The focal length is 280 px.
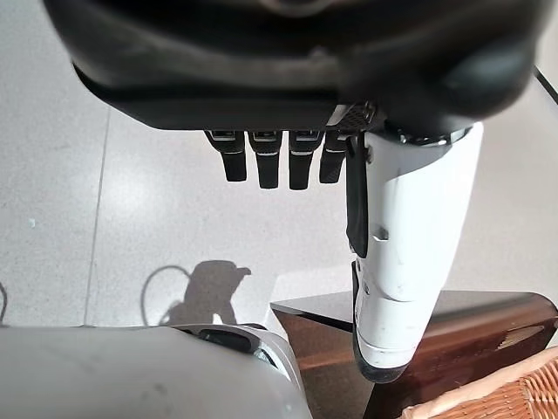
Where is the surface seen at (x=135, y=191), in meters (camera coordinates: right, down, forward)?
(-0.309, -0.030, 0.584)

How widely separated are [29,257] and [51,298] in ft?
0.278

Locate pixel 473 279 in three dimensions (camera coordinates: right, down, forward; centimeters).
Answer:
(47.2, 18.4, 70.2)

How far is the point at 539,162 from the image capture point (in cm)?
96.4

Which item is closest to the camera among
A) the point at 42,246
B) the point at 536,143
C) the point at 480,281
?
the point at 42,246

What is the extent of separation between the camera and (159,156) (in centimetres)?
63.1

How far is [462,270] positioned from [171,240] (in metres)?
0.692

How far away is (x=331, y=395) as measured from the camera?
1.713 feet

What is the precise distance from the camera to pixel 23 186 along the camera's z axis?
1.734 feet

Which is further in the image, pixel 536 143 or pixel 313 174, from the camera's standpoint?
pixel 536 143

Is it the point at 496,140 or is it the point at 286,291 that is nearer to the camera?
the point at 286,291

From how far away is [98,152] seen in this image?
0.598m

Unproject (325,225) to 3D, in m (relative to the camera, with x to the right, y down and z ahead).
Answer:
(0.097, 0.047, 0.671)

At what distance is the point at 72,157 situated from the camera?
57.8 cm

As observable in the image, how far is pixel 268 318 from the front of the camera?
0.548 metres

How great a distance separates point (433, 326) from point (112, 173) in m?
0.622

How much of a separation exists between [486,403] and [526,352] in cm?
9.1

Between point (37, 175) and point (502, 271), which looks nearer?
point (37, 175)

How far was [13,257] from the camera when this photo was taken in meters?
0.476

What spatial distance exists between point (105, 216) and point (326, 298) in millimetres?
472

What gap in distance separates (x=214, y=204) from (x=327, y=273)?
0.953ft

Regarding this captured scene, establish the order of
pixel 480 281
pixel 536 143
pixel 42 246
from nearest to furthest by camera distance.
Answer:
pixel 42 246
pixel 480 281
pixel 536 143

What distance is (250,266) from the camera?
0.581 metres
